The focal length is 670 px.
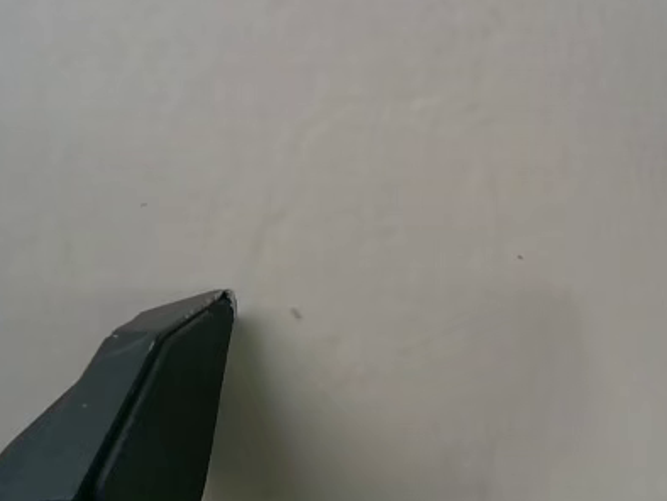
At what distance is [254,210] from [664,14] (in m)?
0.12

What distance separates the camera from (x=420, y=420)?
0.11 metres

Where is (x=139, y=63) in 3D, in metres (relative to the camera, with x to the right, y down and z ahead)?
(-0.030, -0.029, 0.108)

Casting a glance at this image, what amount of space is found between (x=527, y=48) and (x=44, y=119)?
9.3cm

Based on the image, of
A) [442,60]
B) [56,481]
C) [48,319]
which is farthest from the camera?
[442,60]

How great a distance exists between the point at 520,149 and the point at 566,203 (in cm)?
1.4

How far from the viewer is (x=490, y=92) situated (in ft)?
0.43

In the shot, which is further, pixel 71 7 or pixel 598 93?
pixel 598 93

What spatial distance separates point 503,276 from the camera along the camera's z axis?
12.0cm

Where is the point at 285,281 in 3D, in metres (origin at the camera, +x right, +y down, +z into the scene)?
(-0.007, 0.005, 0.107)

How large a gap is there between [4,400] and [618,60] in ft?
0.45

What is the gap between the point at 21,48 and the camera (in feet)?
0.34

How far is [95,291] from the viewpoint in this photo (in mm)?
98

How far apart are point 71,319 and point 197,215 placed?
2.3 cm

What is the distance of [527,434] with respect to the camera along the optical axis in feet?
0.37

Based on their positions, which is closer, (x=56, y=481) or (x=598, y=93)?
(x=56, y=481)

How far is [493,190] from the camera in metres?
0.12

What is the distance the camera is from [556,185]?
0.427ft

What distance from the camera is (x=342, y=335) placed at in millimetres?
108

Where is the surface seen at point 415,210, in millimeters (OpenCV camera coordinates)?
(15, -7, 118)

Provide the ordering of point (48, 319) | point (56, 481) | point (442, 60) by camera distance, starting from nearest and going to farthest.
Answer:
point (56, 481)
point (48, 319)
point (442, 60)

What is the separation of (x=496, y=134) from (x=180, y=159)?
0.197ft

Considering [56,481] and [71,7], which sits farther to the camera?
[71,7]
